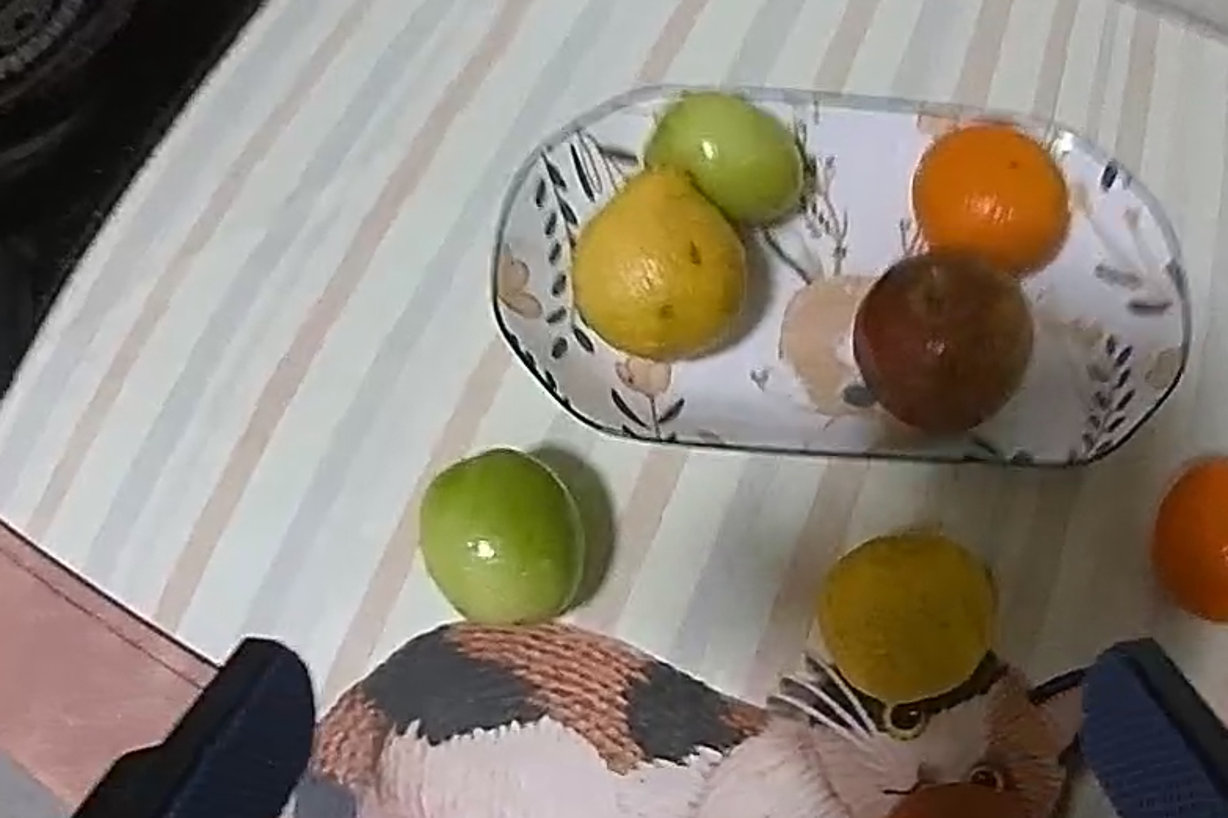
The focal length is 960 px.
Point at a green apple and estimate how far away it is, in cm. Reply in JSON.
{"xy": [728, 155], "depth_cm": 34.5}
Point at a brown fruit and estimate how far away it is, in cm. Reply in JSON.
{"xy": [943, 343], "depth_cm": 30.7}
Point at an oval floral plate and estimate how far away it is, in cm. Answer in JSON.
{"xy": [1144, 386], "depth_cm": 33.9}
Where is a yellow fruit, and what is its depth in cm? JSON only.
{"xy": [657, 260], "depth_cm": 31.5}
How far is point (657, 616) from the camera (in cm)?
33.2
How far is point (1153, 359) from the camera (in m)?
0.34
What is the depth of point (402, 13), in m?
0.45
